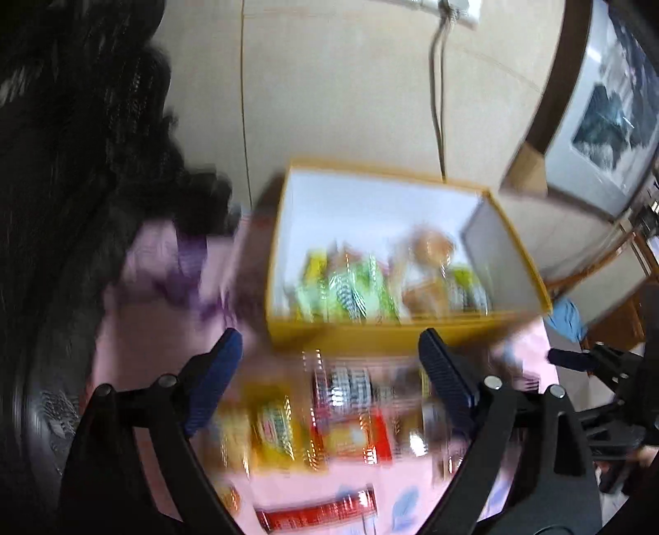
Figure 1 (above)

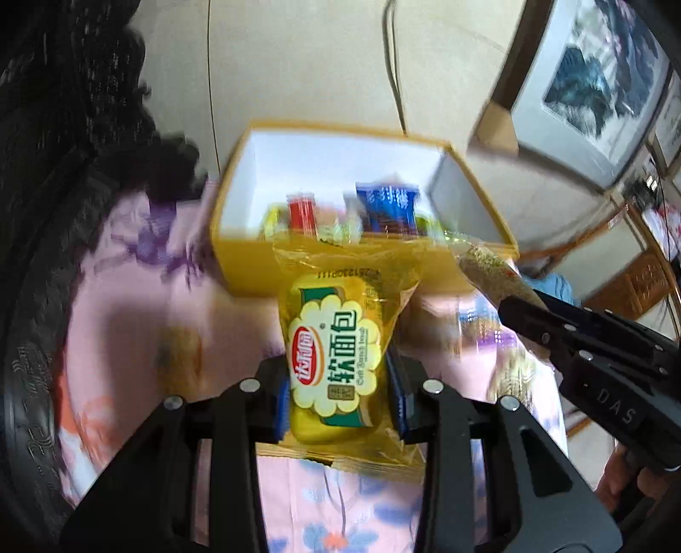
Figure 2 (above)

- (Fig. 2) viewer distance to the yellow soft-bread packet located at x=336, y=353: 8.7 cm
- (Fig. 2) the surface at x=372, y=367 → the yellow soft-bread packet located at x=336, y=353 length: 1.3 cm
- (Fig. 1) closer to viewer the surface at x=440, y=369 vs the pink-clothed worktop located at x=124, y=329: the surface at x=440, y=369
